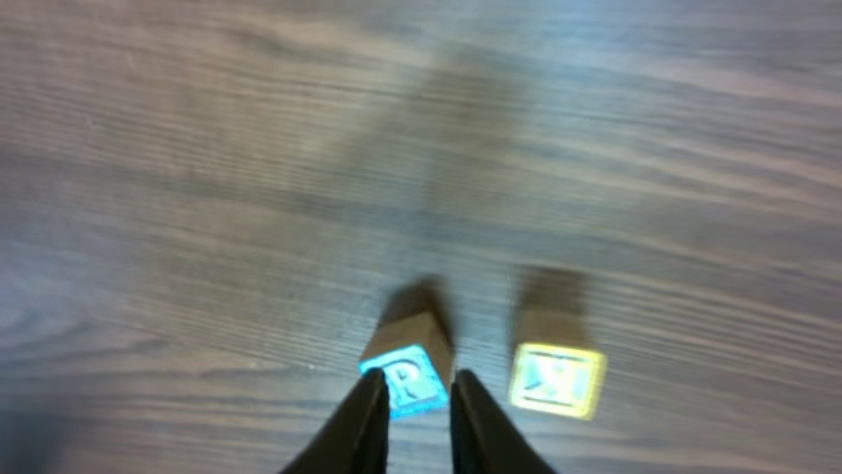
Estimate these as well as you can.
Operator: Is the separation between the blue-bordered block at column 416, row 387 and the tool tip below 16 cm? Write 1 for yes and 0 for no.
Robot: 1
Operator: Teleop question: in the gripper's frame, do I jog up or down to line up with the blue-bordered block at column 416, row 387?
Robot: down
